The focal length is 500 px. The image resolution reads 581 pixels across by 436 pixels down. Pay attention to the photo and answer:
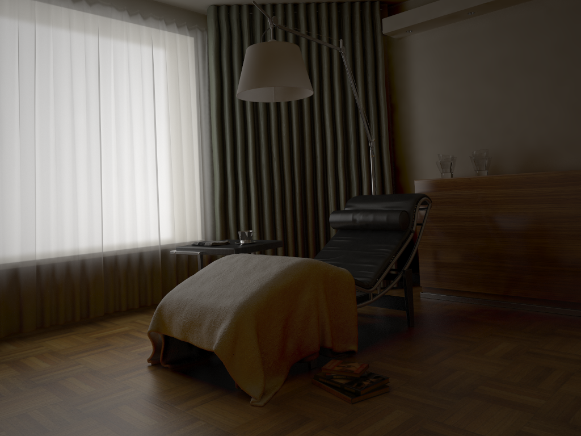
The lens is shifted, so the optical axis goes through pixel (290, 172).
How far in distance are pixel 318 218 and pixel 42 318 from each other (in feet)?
7.26

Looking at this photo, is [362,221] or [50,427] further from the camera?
[362,221]

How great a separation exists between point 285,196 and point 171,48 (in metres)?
1.55

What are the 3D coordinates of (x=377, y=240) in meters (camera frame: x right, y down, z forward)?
(0.55, 0.43, 3.18)

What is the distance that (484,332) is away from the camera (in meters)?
2.82

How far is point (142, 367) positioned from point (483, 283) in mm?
2307

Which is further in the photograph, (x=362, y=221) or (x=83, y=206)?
(x=83, y=206)

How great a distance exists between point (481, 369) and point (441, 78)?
2.57m

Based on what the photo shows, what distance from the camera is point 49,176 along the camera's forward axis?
336cm

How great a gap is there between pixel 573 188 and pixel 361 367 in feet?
6.15

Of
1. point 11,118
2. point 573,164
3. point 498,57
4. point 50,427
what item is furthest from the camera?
point 498,57

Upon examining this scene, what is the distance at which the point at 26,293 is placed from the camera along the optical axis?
318cm

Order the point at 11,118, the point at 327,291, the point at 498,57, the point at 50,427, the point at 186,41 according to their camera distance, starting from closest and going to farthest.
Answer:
1. the point at 50,427
2. the point at 327,291
3. the point at 11,118
4. the point at 498,57
5. the point at 186,41

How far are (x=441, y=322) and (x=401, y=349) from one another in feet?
1.95

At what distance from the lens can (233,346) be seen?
2064 millimetres

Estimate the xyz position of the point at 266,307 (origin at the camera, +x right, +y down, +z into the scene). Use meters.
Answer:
(-0.10, 0.59, 2.19)

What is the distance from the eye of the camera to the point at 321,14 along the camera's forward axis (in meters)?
4.34

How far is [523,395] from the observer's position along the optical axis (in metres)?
1.96

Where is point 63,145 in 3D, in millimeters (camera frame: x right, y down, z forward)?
(-1558, -191, 3444)

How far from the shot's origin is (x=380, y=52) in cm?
433

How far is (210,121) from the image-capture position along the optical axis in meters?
4.35

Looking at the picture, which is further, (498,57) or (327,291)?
(498,57)

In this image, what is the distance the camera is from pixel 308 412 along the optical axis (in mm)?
1904
